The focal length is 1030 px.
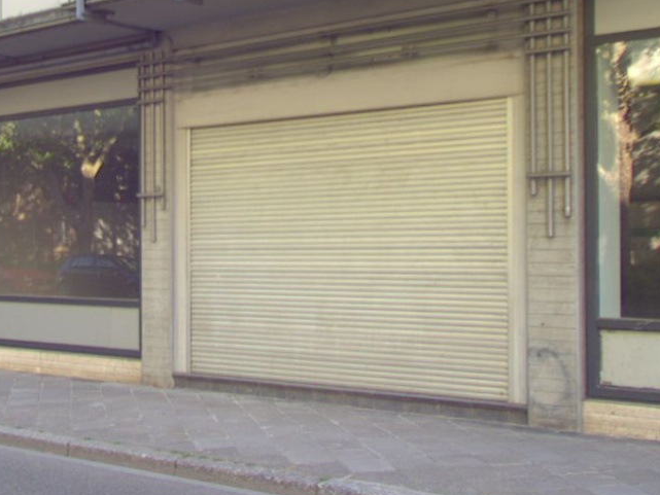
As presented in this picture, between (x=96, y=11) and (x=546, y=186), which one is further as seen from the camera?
(x=96, y=11)

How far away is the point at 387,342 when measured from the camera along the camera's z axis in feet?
30.4

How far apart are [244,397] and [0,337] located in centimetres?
361

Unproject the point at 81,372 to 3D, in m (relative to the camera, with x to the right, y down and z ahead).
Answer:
(-2.71, 1.34, 11.03)

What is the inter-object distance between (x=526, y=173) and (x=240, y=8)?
2.97 meters

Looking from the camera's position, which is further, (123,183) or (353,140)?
(123,183)

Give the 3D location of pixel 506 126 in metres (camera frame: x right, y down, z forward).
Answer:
(1.37, -0.95, 8.69)

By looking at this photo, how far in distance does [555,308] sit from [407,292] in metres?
1.29

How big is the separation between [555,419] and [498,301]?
0.99 metres

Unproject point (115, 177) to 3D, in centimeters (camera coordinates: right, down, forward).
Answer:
(-451, -144, 2134)

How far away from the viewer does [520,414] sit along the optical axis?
8.60m

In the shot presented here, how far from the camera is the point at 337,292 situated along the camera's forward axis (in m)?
9.48

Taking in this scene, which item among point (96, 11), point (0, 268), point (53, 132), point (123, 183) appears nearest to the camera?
point (96, 11)

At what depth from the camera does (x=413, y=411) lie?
9028mm

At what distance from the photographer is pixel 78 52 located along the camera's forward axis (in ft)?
35.6

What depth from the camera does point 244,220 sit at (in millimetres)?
10003

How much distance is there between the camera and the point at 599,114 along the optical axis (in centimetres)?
843

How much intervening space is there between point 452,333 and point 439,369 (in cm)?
33

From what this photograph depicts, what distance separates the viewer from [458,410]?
348 inches

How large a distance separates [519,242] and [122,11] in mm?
4023

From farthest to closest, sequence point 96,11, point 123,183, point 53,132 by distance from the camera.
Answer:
point 123,183 → point 53,132 → point 96,11

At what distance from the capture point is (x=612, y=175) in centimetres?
866

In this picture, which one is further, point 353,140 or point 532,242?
point 353,140
